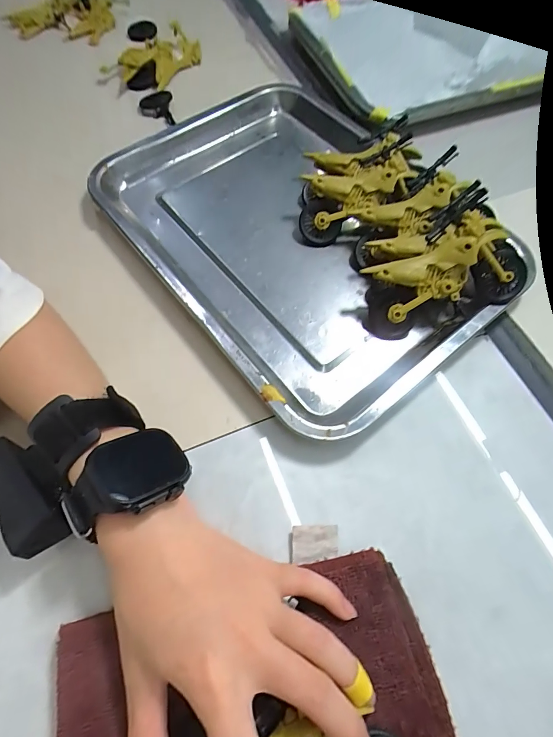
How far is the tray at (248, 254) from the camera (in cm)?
33.7
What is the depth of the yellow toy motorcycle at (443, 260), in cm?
28.6
